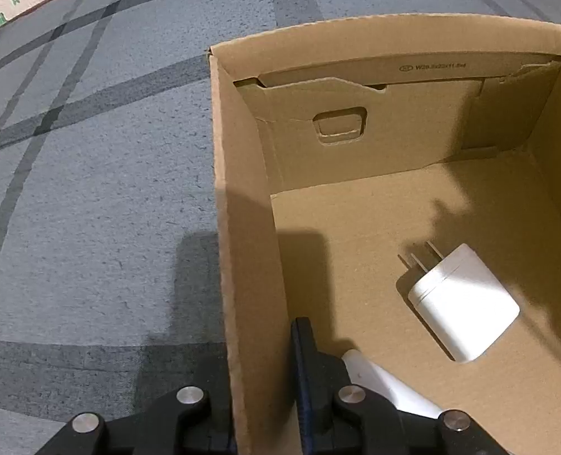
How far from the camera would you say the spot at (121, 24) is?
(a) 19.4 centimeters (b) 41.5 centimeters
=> b
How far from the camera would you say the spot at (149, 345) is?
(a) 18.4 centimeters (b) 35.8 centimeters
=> a
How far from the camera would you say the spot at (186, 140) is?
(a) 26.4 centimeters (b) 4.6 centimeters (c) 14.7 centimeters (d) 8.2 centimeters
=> a
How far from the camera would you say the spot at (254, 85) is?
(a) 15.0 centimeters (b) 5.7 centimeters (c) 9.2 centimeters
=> a
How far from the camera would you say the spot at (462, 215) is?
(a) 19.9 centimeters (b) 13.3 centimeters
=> a
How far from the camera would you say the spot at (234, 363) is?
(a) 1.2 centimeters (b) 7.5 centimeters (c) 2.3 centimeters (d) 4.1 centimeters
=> b
